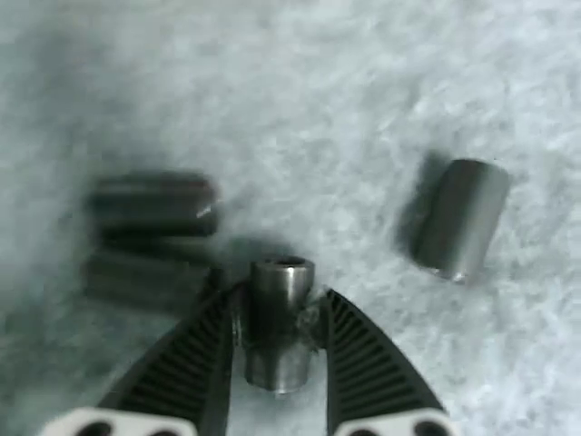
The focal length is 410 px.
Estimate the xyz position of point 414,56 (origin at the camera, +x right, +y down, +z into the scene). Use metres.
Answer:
(0.036, -0.051, 0.128)

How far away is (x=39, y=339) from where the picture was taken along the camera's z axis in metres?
0.12

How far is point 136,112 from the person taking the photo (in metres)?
0.13

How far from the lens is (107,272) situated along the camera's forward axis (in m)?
0.11

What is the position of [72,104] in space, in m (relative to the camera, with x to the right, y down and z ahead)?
(-0.072, -0.036, 0.129)

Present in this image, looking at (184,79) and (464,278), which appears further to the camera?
(184,79)

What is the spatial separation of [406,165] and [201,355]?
0.08m

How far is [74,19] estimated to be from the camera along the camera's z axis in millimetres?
132

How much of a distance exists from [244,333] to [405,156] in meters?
0.07

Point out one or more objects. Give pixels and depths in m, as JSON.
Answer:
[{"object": "grey metal sleeve", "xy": [280, 313], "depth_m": 0.103}]

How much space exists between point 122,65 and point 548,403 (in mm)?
163

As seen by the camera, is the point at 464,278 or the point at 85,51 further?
the point at 85,51

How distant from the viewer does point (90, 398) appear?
119 mm

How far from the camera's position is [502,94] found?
127mm

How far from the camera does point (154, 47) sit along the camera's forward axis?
5.14 inches

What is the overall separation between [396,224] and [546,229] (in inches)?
1.74

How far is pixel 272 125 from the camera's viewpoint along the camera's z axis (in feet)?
0.42
